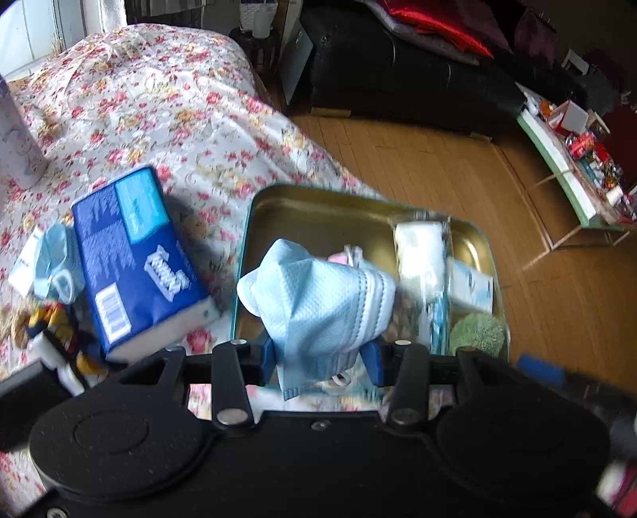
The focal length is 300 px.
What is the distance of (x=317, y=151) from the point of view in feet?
1.350

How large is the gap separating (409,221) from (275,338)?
24.6cm

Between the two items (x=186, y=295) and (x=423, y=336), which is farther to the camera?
(x=423, y=336)

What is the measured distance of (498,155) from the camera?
1221 millimetres

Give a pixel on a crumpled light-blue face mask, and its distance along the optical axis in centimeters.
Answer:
[315, 295], 11.7 centimeters

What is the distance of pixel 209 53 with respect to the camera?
0.457m

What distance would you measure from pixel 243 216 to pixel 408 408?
0.276 meters

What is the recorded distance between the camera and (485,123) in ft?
3.648

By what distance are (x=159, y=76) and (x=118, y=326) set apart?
419 mm

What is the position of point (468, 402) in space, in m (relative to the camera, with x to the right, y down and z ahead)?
(0.036, 0.035, 0.060)

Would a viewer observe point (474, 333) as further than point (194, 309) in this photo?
Yes

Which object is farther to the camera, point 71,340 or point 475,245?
point 475,245

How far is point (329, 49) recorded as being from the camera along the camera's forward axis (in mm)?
744

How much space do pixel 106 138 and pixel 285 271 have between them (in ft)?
1.300

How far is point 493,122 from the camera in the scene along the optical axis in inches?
43.47

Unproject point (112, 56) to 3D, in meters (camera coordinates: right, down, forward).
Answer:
(-0.417, -0.407, 0.375)

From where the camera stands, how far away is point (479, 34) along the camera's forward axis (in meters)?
1.337

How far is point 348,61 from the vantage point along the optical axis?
790 millimetres
